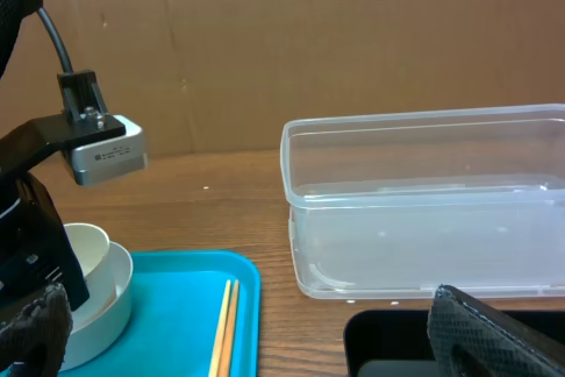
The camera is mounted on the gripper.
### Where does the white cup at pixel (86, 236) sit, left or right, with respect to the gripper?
left

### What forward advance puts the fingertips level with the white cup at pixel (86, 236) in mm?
178

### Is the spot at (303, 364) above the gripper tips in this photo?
no

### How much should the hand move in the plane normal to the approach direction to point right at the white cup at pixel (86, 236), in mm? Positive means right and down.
(-131, 106)

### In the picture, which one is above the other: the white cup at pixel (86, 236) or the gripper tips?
the white cup at pixel (86, 236)

